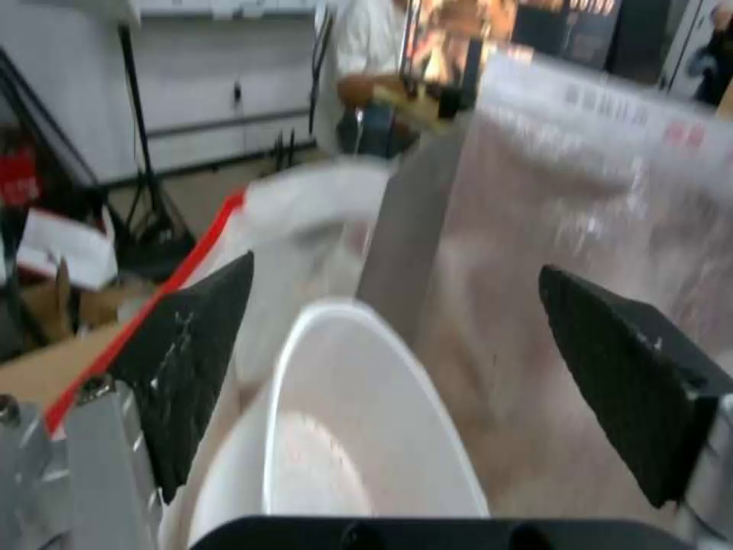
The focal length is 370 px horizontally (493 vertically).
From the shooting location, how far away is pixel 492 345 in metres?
0.299

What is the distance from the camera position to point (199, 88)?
250.4 centimetres

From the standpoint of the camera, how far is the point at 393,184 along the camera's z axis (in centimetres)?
24.9

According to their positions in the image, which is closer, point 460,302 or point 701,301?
point 701,301

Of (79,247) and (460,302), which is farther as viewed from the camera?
(79,247)

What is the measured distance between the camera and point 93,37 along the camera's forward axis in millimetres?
2080

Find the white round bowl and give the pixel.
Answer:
(343, 427)

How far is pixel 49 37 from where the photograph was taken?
77.66 inches

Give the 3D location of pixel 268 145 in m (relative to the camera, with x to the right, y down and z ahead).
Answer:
(-0.780, -0.785, 2.967)

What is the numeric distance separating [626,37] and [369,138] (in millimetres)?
1043

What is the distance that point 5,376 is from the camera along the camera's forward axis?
44.7 cm

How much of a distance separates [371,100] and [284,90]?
1.453 meters

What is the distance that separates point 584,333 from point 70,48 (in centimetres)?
275.4

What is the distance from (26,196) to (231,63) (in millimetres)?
1337

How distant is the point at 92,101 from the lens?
2193mm

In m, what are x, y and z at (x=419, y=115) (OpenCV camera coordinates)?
(0.203, -0.454, 1.397)

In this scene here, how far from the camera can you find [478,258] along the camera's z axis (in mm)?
301

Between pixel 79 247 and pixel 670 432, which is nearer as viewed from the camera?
pixel 670 432
